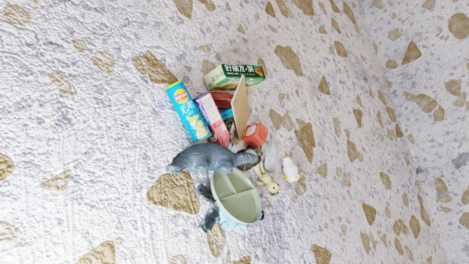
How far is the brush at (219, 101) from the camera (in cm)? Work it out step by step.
Edge pixels: (209, 92), (232, 94)
Actual size parallel to the image plane ≈ 8.8 cm
Size in pixels = sqrt((232 - 209)^2 + (94 - 92)^2) = 23 px
Focal length ≈ 340 px
Distance = focal length * actual size / size in pixels = 340 * 8.8 / 23 = 130.1 cm
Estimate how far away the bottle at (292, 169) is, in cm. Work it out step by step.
Edge pixels: (286, 156), (294, 181)
Actual size parallel to the image plane ≈ 11.1 cm
Size in pixels = sqrt((294 - 286)^2 + (181 - 156)^2) = 26 px
Distance = focal length * actual size / size in pixels = 340 * 11.1 / 26 = 145.2 cm
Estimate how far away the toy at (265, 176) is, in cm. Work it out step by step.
Edge pixels: (255, 166), (274, 194)
Actual size parallel to the image plane ≈ 13.6 cm
Size in pixels = sqrt((274 - 255)^2 + (194 - 166)^2) = 34 px
Distance = focal length * actual size / size in pixels = 340 * 13.6 / 34 = 136.0 cm
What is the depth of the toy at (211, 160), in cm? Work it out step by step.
Edge pixels: (173, 158), (257, 158)
Actual size parallel to the image plane ≈ 27.2 cm
Size in pixels = 257 - 173 = 84 px
Distance = focal length * actual size / size in pixels = 340 * 27.2 / 84 = 110.1 cm
